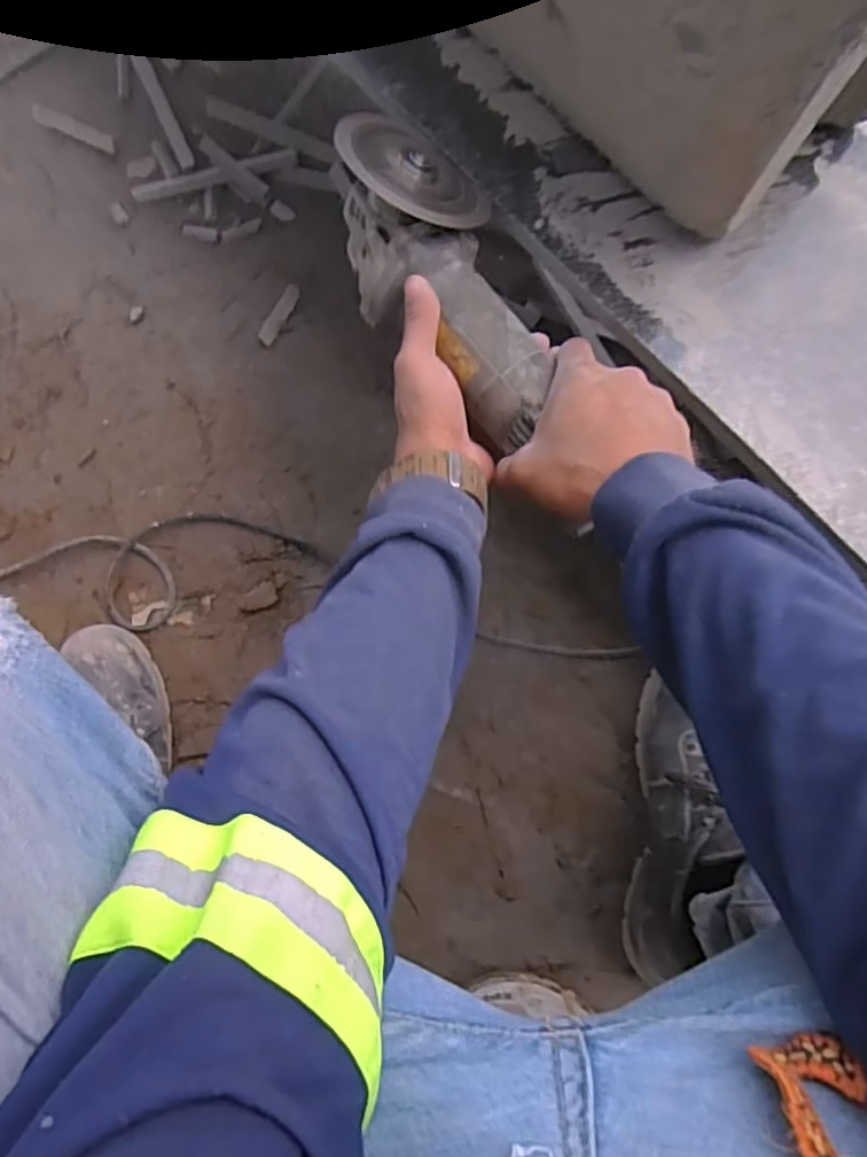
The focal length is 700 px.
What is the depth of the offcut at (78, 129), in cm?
78.3
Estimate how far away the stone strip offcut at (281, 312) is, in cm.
73.1
